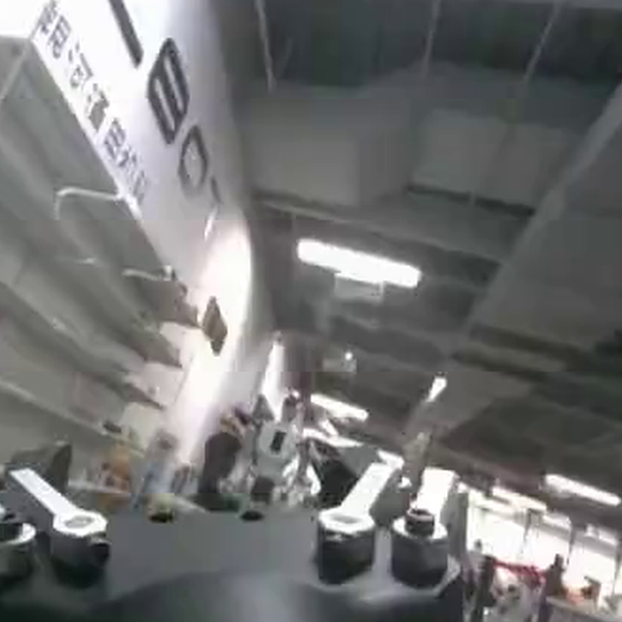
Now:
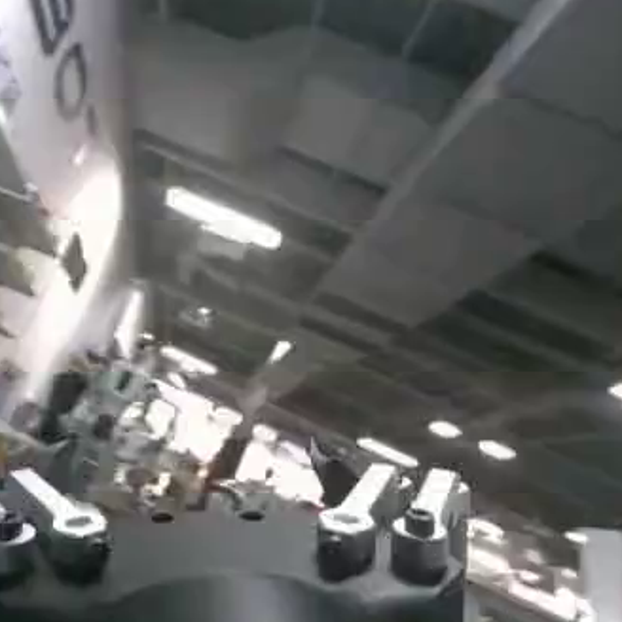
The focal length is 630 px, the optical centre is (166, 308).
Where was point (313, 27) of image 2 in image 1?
[426, 63]
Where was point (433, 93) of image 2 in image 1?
[569, 106]
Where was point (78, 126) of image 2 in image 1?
[204, 200]
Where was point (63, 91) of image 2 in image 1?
[187, 173]
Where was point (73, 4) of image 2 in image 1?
[187, 94]
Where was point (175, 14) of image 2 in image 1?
[282, 78]
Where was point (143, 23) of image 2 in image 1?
[253, 93]
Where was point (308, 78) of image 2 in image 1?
[427, 115]
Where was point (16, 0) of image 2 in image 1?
[138, 105]
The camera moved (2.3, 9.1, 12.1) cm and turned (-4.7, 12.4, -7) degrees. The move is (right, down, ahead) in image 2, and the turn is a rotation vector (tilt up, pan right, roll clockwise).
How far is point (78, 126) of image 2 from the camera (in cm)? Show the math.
In image 1: (204, 200)
Lens distortion: small
Corrected for the turn = (204, 200) rotated by (4.7, -12.4, 7) degrees = (83, 142)
Disparity in y = 142 - 126 = 16 px
Pixels from centre = 142 - 308 = -166 px
Depth = (focal length · move down - pixels from centre · move ahead) / disparity = (630 · 9.1 - (-166) · 12.1) / 16 = (5733 - (-2008.6)) / 16 = 7741.6 / 16 = 483.9 cm
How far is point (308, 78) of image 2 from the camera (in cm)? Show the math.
In image 1: (427, 115)
Lens distortion: small
Corrected for the turn = (427, 115) rotated by (4.7, -12.4, 7) degrees = (306, 96)
Disparity in y = 96 - 78 = 18 px
Pixels from centre = 96 - 308 = -212 px
Depth = (focal length · move down - pixels from centre · move ahead) / disparity = (630 · 9.1 - (-212) · 12.1) / 18 = (5733 - (-2565.2)) / 18 = 8298.2 / 18 = 461.0 cm
